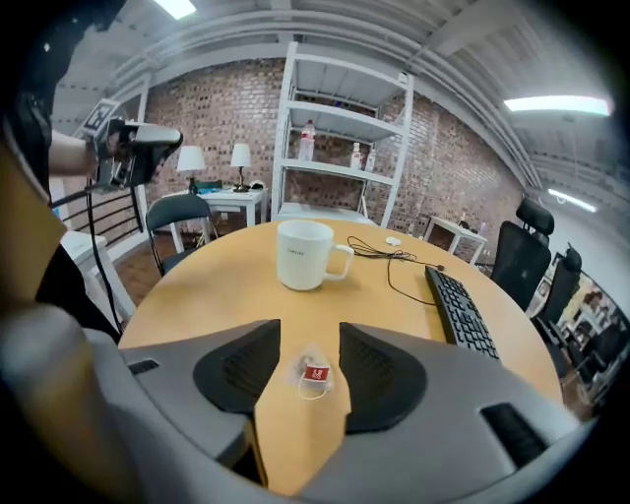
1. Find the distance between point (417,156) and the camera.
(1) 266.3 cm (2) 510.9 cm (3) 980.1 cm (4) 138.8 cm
4
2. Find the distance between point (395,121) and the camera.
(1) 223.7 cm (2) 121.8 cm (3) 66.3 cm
2
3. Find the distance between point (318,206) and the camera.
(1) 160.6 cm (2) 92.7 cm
1
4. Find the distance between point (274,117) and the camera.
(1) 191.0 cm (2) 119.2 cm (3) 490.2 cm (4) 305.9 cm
2
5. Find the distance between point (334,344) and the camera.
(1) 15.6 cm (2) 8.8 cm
1
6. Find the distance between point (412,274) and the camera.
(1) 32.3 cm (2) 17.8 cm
1
